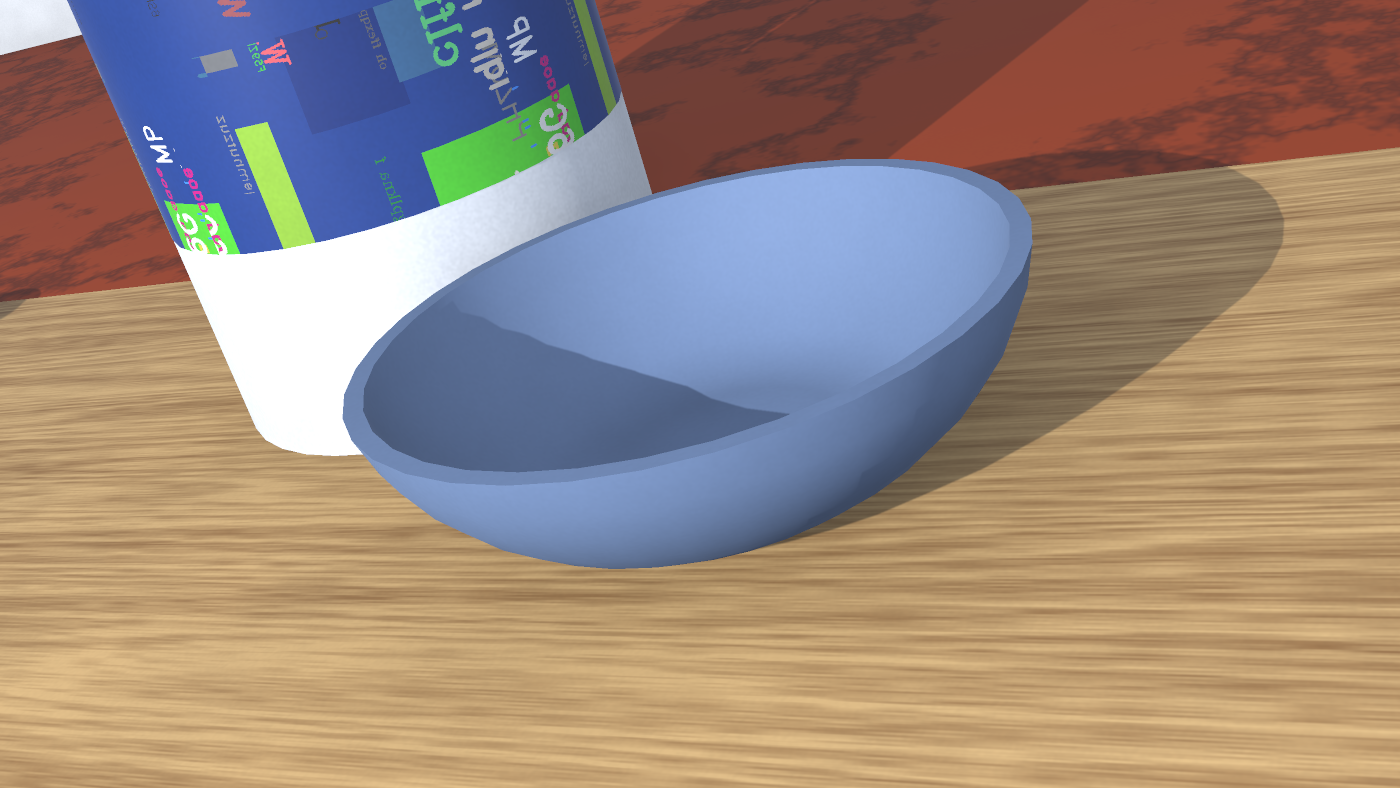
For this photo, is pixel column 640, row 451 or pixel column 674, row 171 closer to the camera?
pixel column 640, row 451
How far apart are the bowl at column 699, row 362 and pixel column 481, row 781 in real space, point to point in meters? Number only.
0.095
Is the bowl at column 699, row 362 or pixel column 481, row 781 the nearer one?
pixel column 481, row 781
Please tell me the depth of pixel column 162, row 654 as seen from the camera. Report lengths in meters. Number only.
0.239
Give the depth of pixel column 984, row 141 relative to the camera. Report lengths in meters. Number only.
0.347
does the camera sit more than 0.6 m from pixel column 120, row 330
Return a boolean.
False
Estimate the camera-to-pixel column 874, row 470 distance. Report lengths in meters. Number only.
0.198
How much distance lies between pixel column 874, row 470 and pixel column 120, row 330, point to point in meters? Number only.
0.253
